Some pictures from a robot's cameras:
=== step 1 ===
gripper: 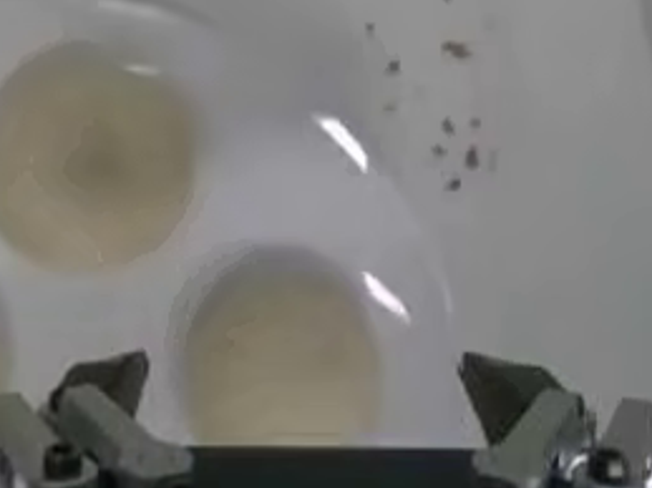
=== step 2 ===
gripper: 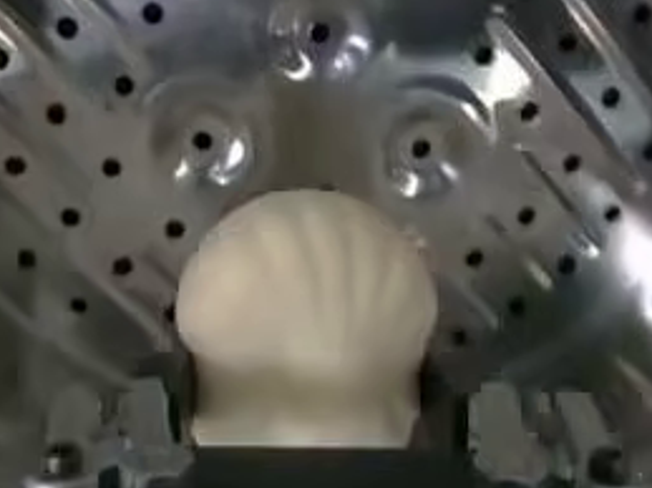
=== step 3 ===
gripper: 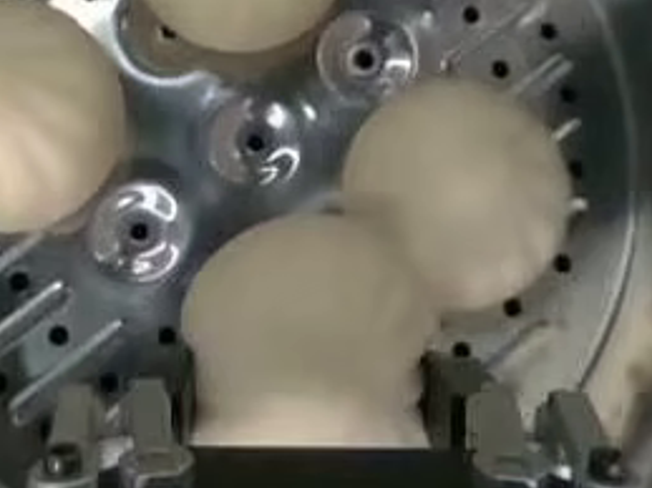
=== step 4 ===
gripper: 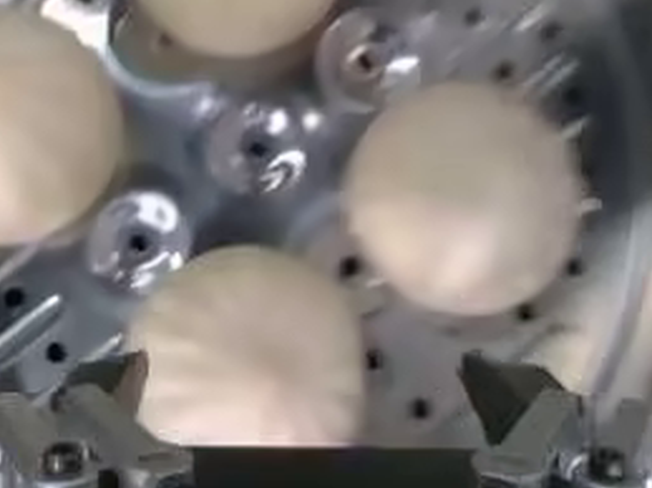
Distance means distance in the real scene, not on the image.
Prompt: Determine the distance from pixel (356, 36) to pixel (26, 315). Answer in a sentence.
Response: The distance from pixel (356, 36) to pixel (26, 315) is 149 millimetres.

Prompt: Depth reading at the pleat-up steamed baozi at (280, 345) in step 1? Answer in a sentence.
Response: The pleat-up steamed baozi at (280, 345) in step 1 lies at roughly 341 millimetres from the camera.

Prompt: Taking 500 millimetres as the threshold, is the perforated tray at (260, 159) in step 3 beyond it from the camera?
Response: nope

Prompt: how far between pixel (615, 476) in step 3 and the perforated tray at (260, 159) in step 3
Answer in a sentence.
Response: The distance from pixel (615, 476) in step 3 to the perforated tray at (260, 159) in step 3 is 171 millimetres.

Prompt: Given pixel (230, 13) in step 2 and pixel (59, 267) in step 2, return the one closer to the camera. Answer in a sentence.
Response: Comparing pixel (230, 13) in step 2 and pixel (59, 267) in step 2, the smaller distance from the camera belongs to pixel (230, 13) in step 2.

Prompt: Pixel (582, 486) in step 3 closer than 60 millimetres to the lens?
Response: nope

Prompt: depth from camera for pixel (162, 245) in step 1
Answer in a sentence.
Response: Relative to the camera, pixel (162, 245) in step 1 sits at a depth of 320 millimetres.

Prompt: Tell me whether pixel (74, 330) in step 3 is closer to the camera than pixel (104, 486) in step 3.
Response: nope

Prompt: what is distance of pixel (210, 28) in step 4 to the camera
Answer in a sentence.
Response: Pixel (210, 28) in step 4 sits 259 millimetres from the camera.

